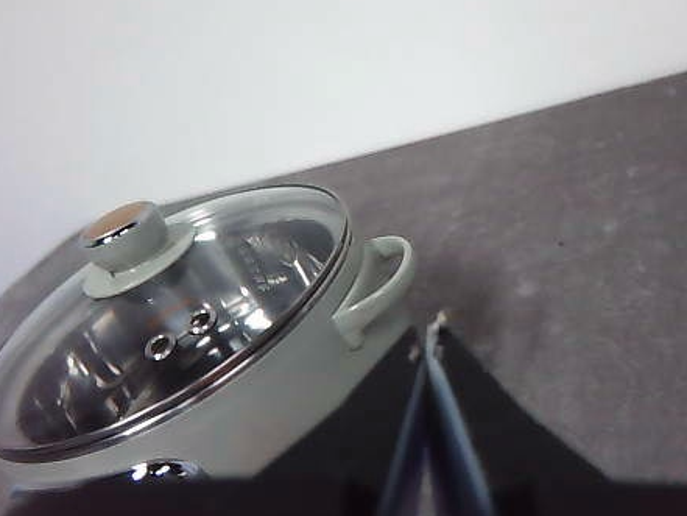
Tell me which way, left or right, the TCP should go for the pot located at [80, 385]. Left.
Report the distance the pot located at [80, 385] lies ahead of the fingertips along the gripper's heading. About 0.288 meters.
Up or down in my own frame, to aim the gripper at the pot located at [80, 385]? Down.
